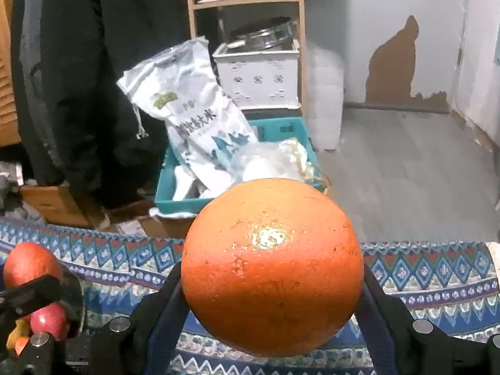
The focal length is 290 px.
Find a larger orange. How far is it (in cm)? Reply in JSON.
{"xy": [271, 263], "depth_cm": 8.6}
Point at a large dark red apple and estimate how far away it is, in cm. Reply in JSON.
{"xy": [51, 318], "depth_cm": 30.9}
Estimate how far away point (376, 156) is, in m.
1.253
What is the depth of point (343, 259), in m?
0.091
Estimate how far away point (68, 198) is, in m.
0.862
